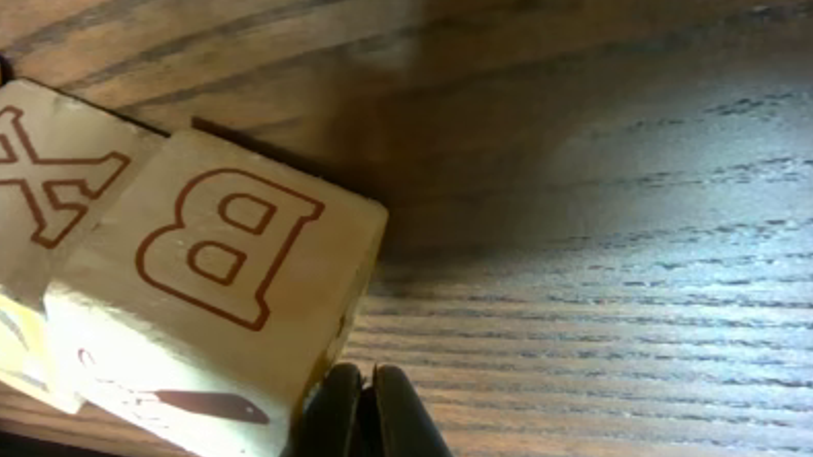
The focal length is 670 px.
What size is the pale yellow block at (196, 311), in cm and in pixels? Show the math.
True size ~ 3.8 cm
Edges: (140, 425), (272, 160)
Size in the image = sqrt((272 - 140)**2 + (425 - 160)**2) = 296 px
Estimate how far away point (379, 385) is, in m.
0.084
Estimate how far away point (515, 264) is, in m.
0.089
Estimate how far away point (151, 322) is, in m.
0.073
